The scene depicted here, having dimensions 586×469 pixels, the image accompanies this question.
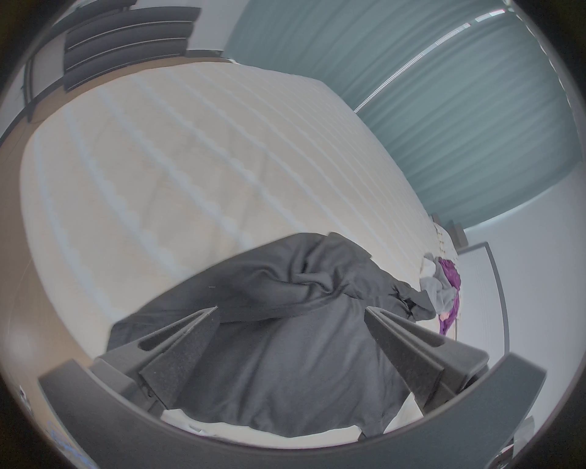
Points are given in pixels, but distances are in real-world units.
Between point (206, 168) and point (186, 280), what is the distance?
0.483 feet

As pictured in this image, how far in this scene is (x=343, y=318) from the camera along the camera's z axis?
0.227 meters

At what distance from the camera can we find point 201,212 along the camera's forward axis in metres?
0.170

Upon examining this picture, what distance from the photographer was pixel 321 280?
0.668ft

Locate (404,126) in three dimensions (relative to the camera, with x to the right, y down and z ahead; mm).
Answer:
(943, -902, 989)

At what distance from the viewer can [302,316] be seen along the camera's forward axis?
0.640 feet

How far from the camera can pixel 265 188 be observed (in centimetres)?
23.5

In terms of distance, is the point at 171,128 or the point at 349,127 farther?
the point at 349,127

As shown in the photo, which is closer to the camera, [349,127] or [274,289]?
[274,289]

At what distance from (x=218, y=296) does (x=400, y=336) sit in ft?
0.507

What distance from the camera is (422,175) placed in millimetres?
1166

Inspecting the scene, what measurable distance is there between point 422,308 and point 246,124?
0.618 metres

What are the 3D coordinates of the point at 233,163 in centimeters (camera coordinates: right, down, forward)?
(-8.9, -10.6, 21.6)

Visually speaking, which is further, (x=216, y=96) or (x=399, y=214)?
(x=399, y=214)

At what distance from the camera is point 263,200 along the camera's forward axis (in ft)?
0.739

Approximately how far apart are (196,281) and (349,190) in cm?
36.8

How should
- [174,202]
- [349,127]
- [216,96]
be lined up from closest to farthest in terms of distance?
[174,202]
[216,96]
[349,127]

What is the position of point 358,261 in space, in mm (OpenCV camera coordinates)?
(100, 41, 227)

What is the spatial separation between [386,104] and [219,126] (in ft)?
4.727

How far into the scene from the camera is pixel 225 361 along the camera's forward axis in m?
0.125

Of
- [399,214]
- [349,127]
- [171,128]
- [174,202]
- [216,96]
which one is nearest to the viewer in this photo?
[174,202]

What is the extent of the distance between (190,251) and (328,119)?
2.092 feet

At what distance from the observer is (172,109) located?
0.601 feet
